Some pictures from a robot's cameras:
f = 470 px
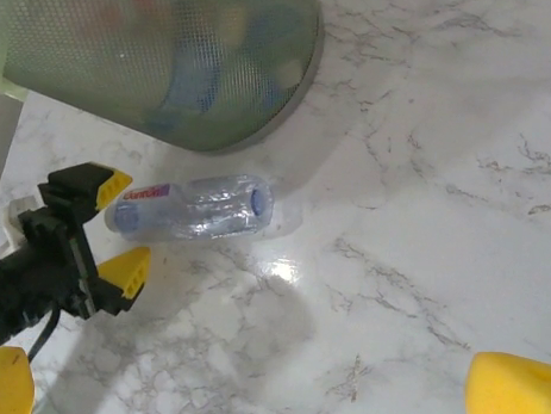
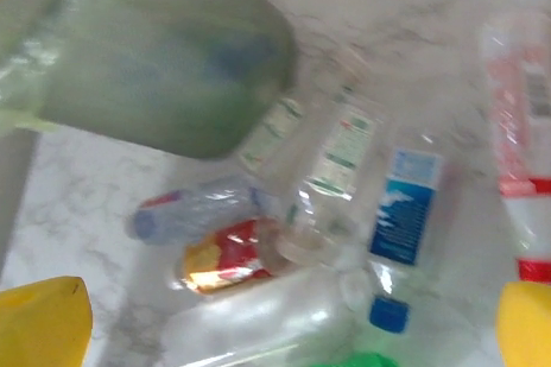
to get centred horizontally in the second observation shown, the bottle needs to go right.
